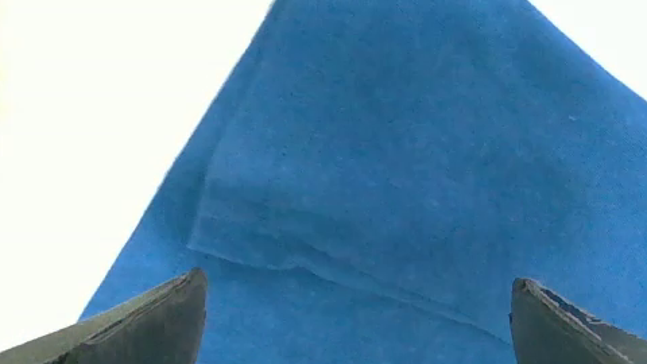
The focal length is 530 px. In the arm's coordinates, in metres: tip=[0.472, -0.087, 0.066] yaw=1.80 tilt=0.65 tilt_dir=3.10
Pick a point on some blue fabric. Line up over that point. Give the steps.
Blue fabric: pixel (411, 143)
Spot straight below the gripper: (341, 250)
Offset right in the picture ≈ 0.024 m
Offset up in the picture ≈ 0.037 m
Picture right, in the arm's axes = (cos(yaw), sin(yaw)) = (cos(1.80), sin(1.80)) = (-0.227, 0.974)
Picture up, in the arm's axes = (-sin(yaw), cos(yaw)) = (-0.974, -0.227)
Move = offset right · picture right + offset up · picture up = 0.024 · (-0.227, 0.974) + 0.037 · (-0.974, -0.227) = (-0.041, 0.015) m
Goal = tip + move = (0.472, -0.087) + (-0.041, 0.015) = (0.431, -0.072) m
Length of the move = √((-0.041)² + 0.015²) = 0.044 m
Lined up already (within 0.02 m)? 0.044 ≥ 0.02, so no
